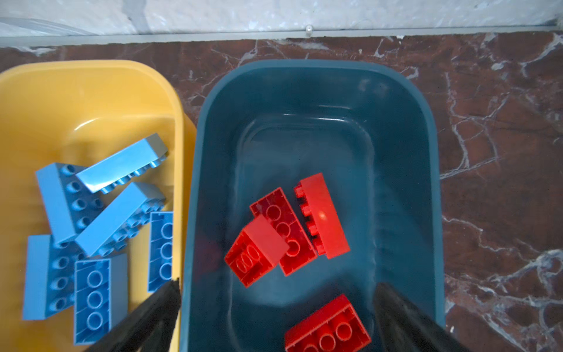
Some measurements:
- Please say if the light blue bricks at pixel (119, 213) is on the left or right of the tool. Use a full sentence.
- The lateral correction needed for the light blue bricks at pixel (119, 213) is to the left.
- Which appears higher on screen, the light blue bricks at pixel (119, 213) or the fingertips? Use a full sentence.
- In the 2D image, the light blue bricks at pixel (119, 213) appears higher than the fingertips.
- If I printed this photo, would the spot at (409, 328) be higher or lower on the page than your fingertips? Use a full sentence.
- In the photo, the spot at (409, 328) appears lower than the fingertips.
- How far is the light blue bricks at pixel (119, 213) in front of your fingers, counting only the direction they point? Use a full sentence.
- Depth-wise, along the approach, the light blue bricks at pixel (119, 213) lie in front of the fingers by 7.5cm.
